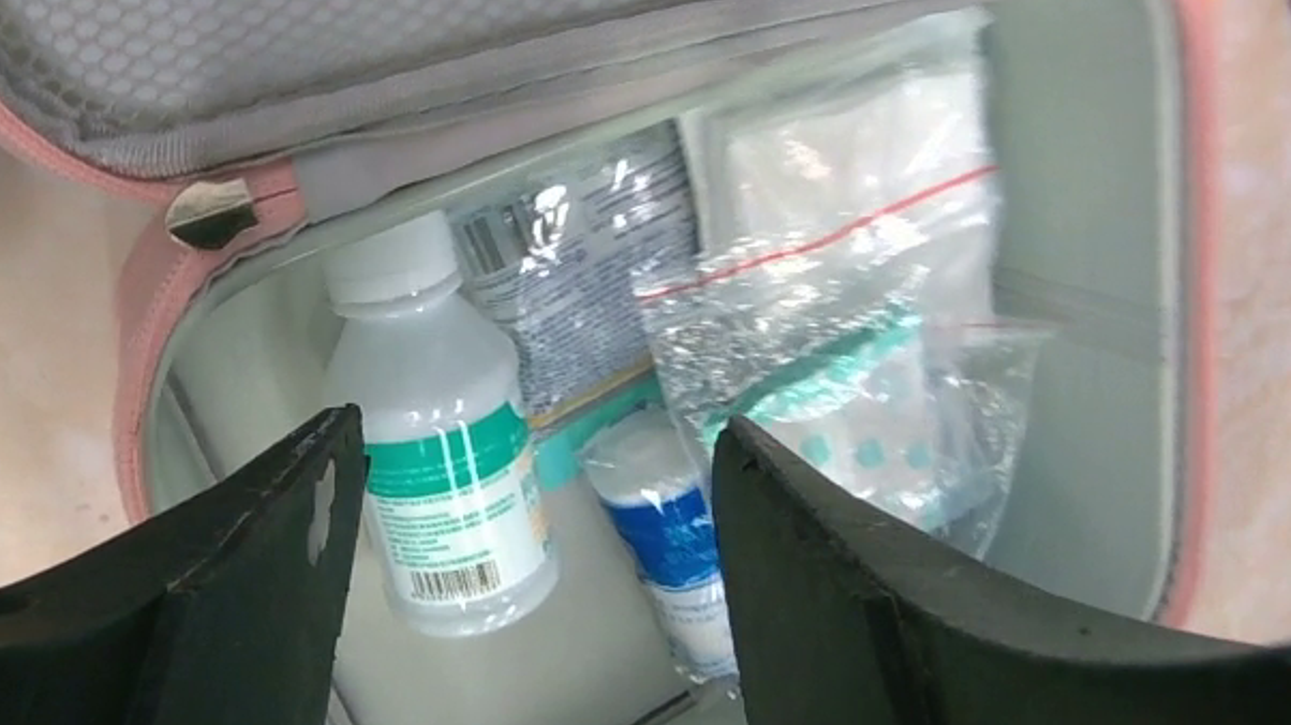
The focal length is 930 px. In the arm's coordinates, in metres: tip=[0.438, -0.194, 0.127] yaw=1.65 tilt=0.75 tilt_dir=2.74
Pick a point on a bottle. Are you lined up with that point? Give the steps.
Bottle: pixel (423, 361)
Going straight down, the gripper lands at: (424, 355)
Error right in the image ≈ 0.000 m
Error up in the image ≈ -0.001 m
Image right, in the arm's axes = (cos(yaw), sin(yaw)) = (cos(1.65), sin(1.65)) = (-0.079, 0.997)
Image up, in the arm's axes = (-sin(yaw), cos(yaw)) = (-0.997, -0.079)
Move = error right · image right + error up · image up = 0.000 · (-0.079, 0.997) + (-0.001) · (-0.997, -0.079) = (0.001, 0.000) m
New position = tip + move = (0.438, -0.194) + (0.001, 0.000) = (0.439, -0.194) m
Distance to move = √(0.001² + 0.000²) = 0.001 m
Lined up (within 0.02 m)? 0.001 < 0.02, so yes
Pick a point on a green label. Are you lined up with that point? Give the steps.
Green label: pixel (423, 468)
Going straight down, the gripper lands at: (424, 355)
Error right in the image ≈ -0.001 m
Error up in the image ≈ -0.025 m
Image right, in the arm's axes = (cos(yaw), sin(yaw)) = (cos(1.65), sin(1.65)) = (-0.079, 0.997)
Image up, in the arm's axes = (-sin(yaw), cos(yaw)) = (-0.997, -0.079)
Move = error right · image right + error up · image up = -0.001 · (-0.079, 0.997) + (-0.025) · (-0.997, -0.079) = (0.025, 0.001) m
New position = tip + move = (0.438, -0.194) + (0.025, 0.001) = (0.463, -0.193) m
Distance to move = √(0.025² + 0.001²) = 0.025 m
Lined up (within 0.02 m)? 0.025 ≥ 0.02, so no
